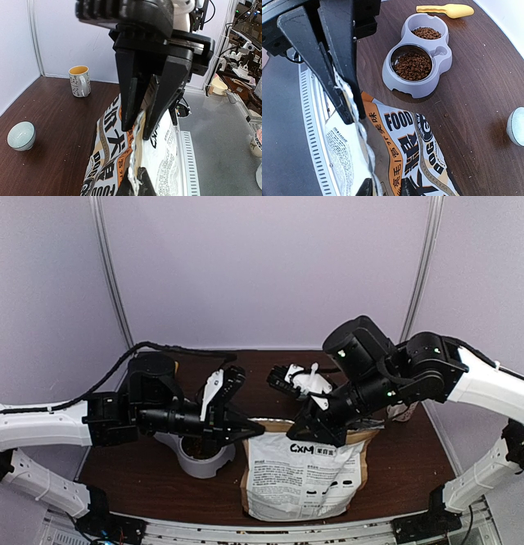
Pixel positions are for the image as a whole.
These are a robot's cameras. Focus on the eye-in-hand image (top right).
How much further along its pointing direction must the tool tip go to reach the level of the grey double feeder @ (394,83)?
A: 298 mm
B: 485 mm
A
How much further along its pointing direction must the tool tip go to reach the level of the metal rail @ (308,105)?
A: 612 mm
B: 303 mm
B
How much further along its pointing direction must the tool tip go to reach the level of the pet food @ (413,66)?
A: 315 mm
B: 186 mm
A
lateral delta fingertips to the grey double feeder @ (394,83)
19 mm right.
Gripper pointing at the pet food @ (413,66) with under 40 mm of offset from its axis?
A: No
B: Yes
A
